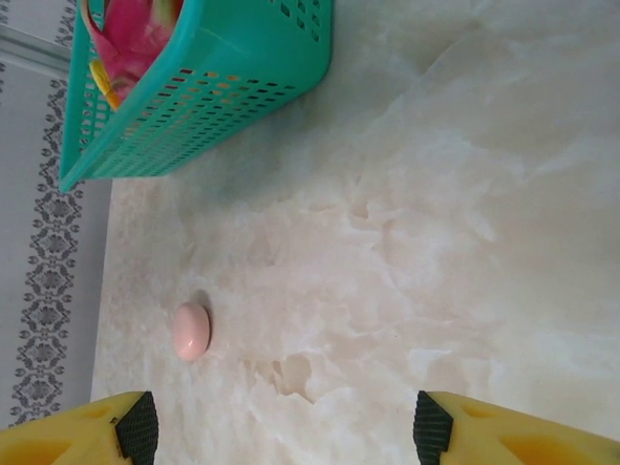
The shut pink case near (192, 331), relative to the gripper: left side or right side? The side of the gripper that the shut pink case near (192, 331) is on is the left.
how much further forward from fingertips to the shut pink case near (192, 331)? Counting only the direction the gripper points, the shut pink case near (192, 331) is ahead of the jaw tips by 20.9 cm.
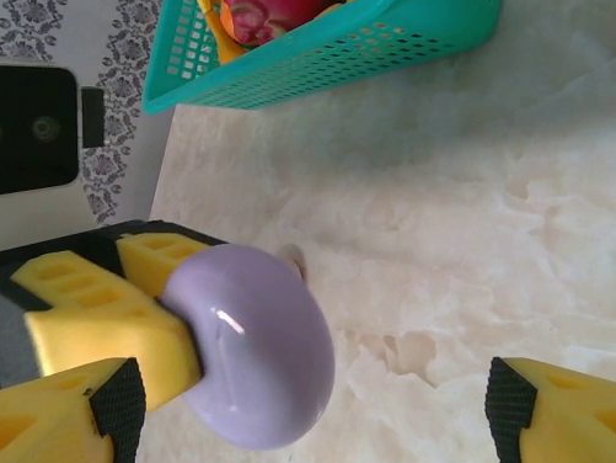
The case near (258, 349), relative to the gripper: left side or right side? The side of the gripper that the case near (258, 349) is on is the left.
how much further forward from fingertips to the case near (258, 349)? Counting only the direction the gripper points, the case near (258, 349) is ahead of the jaw tips by 0.8 cm.
